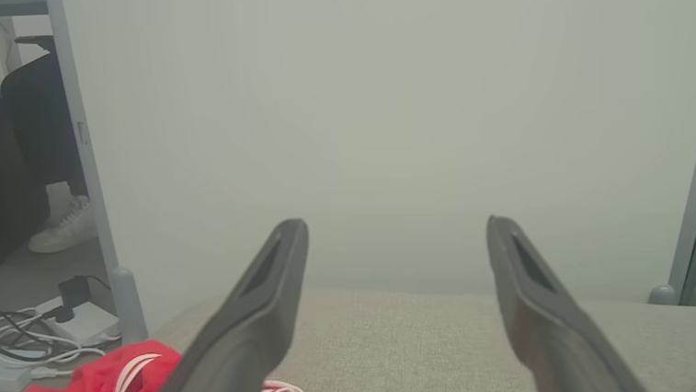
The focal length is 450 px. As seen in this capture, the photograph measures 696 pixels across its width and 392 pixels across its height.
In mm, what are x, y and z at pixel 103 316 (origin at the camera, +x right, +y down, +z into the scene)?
(-586, 291, 1157)

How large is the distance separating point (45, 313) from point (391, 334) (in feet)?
3.448

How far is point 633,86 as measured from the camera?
0.610 meters

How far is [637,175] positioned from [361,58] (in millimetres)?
460

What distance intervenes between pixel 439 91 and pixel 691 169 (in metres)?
0.409

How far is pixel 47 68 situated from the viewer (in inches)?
59.32

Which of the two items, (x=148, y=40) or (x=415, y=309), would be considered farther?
(x=148, y=40)

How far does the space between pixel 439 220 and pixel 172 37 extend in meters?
0.497

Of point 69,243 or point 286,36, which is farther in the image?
point 69,243

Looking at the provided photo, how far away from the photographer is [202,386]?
0.068 m

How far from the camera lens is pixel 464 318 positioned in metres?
0.439

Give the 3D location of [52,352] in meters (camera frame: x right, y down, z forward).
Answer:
(-0.633, 0.339, 1.036)

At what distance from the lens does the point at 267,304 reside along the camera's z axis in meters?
0.081

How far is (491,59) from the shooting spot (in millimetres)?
637

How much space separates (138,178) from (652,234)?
2.815ft

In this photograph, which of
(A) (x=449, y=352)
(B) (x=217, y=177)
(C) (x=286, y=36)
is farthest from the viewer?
(B) (x=217, y=177)

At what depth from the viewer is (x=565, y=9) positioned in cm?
59.5

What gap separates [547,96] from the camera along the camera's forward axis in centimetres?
63.8

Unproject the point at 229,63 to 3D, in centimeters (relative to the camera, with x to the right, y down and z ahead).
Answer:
(-17.6, -20.1, 71.0)

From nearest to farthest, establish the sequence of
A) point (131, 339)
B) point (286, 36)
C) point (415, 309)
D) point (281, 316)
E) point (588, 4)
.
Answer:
point (281, 316) < point (415, 309) < point (588, 4) < point (286, 36) < point (131, 339)

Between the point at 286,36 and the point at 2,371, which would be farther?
the point at 2,371

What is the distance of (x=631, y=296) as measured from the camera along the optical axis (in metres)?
0.714

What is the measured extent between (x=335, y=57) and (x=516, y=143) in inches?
11.91
